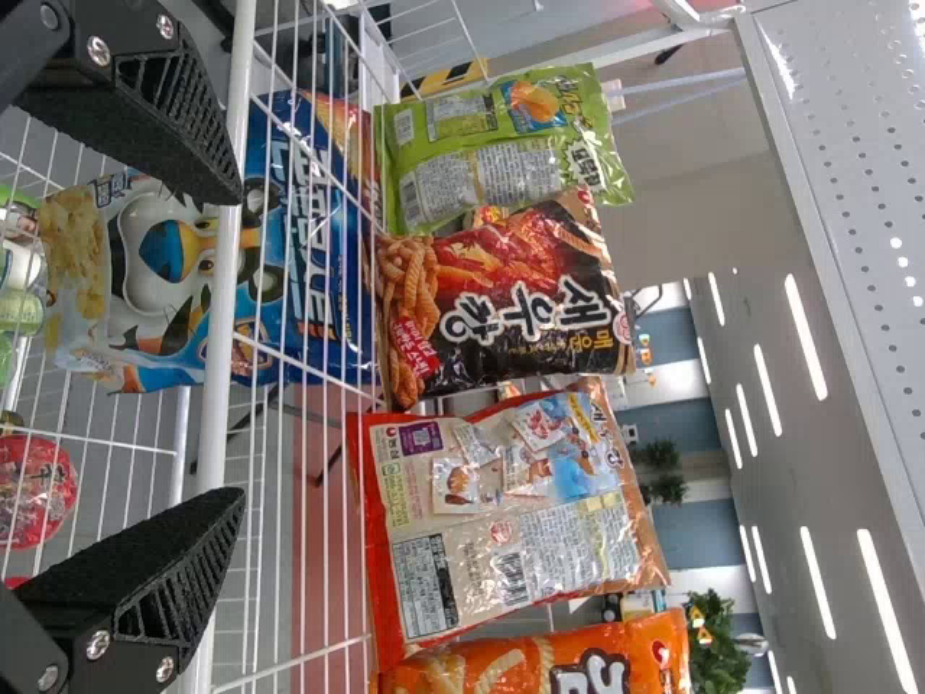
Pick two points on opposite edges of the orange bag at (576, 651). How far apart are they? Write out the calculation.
True span ≈ 18.8 cm
Opposite edges: (422, 651), (687, 651)
Span in the image = 687 - 422 = 265 px
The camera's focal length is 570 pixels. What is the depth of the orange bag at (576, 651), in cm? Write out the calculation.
Depth = focal length * true span / span in the image = 570 * 18.8 / 265 = 40.4 cm
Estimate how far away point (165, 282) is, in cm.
46.8
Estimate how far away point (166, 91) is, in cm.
12.0
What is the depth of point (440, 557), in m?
0.373
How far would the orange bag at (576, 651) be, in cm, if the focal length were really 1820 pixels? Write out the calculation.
Depth = focal length * true span / span in the image = 1820 * 18.8 / 265 = 129.1 cm
